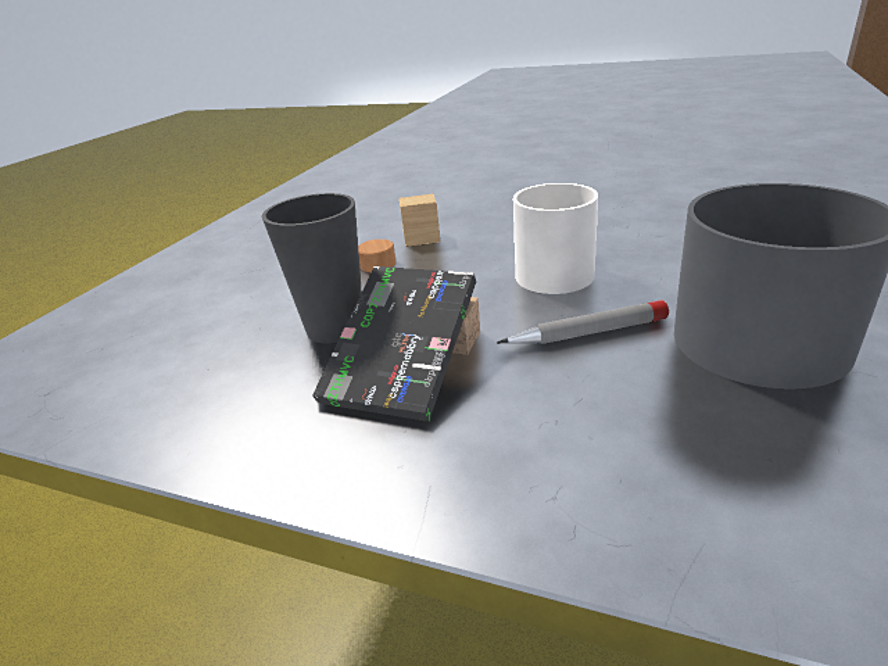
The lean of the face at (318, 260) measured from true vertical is 6 deg.
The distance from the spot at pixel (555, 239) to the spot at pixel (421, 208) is 18.6 centimetres.
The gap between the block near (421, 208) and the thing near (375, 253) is 3.1 centimetres.
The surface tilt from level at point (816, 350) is 89 deg.
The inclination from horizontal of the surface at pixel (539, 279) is 90 deg.
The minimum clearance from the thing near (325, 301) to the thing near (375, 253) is 8.0 centimetres.
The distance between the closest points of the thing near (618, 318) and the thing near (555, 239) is 6.1 centimetres.
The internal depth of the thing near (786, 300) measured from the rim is 9.0 centimetres.
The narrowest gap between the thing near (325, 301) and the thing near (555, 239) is 14.0 centimetres.
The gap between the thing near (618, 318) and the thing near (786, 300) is 0.6 centimetres.
